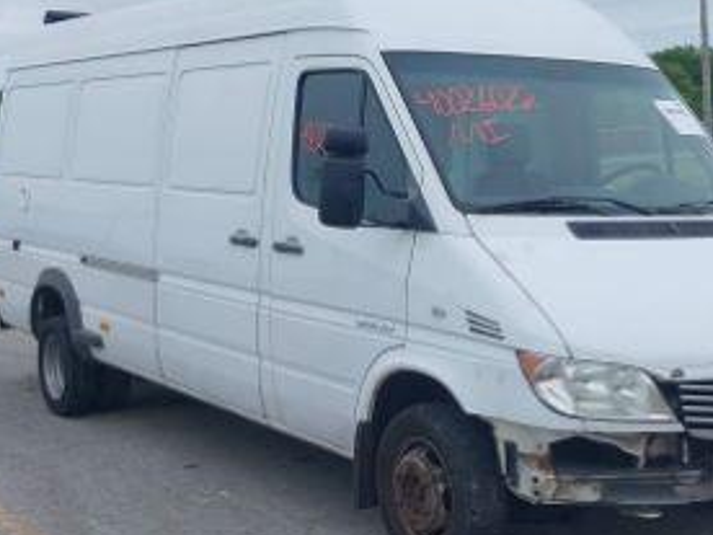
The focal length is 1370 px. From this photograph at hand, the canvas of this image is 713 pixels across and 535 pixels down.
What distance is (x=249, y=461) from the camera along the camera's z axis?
7.71 meters

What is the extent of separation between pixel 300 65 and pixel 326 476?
2.22m

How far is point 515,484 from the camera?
5.17m

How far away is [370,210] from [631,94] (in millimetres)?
1525

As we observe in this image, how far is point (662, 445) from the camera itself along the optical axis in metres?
5.06

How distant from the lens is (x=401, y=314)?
5639mm

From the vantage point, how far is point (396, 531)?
226 inches

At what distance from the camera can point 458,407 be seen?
17.9ft

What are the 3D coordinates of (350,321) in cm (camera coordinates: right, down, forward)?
(-3, 24, 597)

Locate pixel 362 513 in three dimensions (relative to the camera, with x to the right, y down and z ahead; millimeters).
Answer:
(31, 1182, 6589)

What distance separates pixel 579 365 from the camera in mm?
4935

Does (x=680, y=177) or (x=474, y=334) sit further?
(x=680, y=177)

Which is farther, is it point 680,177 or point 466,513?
point 680,177

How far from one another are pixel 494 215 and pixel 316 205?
100cm

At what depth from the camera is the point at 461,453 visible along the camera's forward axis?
5326 mm

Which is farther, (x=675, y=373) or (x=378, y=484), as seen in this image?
(x=378, y=484)

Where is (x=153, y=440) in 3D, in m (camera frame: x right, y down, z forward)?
(-1.23, 1.05, 8.30)

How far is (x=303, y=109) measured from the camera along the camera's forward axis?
21.2 ft

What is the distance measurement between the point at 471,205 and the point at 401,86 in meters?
0.70

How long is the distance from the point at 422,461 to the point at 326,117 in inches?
67.0

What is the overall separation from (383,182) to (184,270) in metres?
1.87
